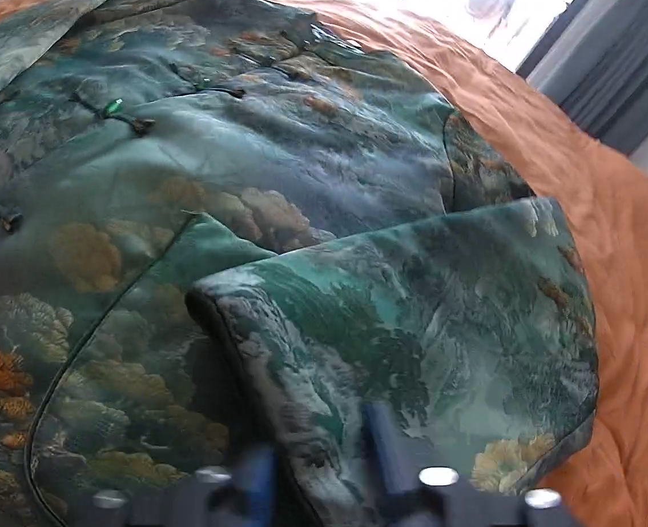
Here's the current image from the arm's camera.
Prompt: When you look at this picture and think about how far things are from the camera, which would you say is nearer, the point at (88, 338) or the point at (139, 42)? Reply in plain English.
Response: Comparing the point at (88, 338) with the point at (139, 42), the nearer to the camera is the point at (88, 338).

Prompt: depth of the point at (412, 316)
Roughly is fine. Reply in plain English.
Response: The camera's distance to the point at (412, 316) comes out to 15 centimetres.

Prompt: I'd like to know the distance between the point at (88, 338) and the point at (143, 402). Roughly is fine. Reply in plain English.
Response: The distance of the point at (88, 338) from the point at (143, 402) is about 3 centimetres.

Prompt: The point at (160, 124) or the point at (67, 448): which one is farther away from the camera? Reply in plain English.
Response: Between the point at (160, 124) and the point at (67, 448), the one lying at greater depth is the point at (160, 124).

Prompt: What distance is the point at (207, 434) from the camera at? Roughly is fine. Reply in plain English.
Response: The camera depth at the point at (207, 434) is 11 centimetres.

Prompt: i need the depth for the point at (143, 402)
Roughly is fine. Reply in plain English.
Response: The image puts the point at (143, 402) at a depth of 11 centimetres.

